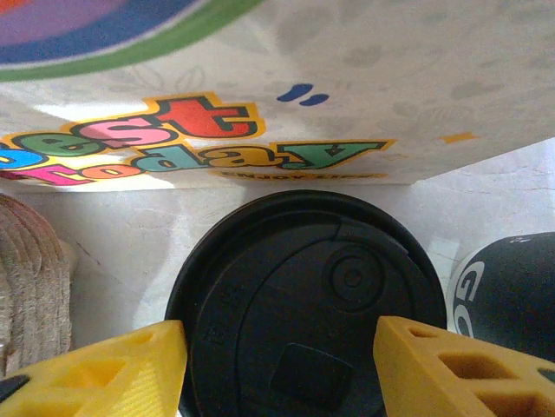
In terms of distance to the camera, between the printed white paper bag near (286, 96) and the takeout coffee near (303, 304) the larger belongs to the takeout coffee.
